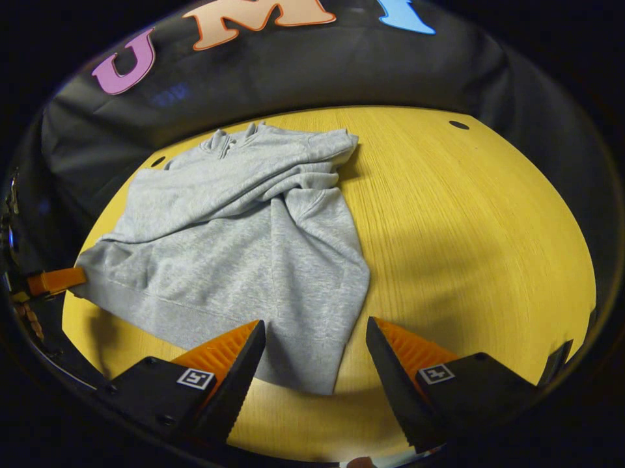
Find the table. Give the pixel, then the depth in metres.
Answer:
(467, 227), 0.190 metres

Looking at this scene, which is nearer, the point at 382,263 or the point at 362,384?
the point at 362,384

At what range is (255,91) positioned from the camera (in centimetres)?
38.6

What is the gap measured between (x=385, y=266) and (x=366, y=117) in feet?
1.354

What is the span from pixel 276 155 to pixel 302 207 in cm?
12.6

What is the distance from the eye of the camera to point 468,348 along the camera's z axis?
0.377ft

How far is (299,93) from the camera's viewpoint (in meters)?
0.398

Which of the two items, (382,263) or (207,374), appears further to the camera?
(382,263)

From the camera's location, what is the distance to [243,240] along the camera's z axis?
8.17 inches

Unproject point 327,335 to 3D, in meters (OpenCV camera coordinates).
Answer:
(0.012, 0.088, 0.142)

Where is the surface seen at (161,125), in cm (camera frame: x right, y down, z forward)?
(-44.9, -37.3, 42.0)

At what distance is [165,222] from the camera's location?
23.2 cm

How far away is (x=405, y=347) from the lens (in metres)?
0.094

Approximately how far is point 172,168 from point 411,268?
49.5cm

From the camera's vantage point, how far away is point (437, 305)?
148 millimetres

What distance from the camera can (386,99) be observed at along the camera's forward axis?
399mm

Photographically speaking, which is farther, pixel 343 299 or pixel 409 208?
pixel 409 208
